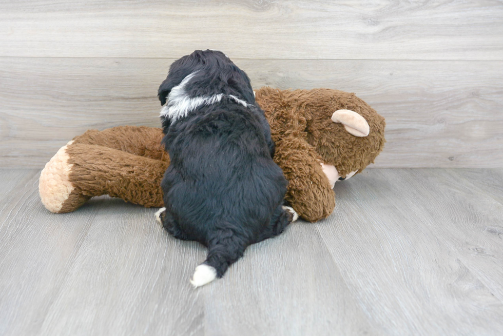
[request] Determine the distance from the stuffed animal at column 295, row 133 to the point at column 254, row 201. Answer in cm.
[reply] 15.8 cm.
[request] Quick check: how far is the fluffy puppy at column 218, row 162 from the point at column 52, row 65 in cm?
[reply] 37.5 cm.
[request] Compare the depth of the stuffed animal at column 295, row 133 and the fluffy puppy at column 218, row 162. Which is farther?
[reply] The stuffed animal.
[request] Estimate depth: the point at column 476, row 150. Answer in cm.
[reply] 104.5 cm.
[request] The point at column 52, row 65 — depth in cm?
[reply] 94.8 cm.
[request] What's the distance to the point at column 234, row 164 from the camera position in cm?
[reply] 73.9 cm.
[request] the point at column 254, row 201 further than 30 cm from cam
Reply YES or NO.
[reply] YES.
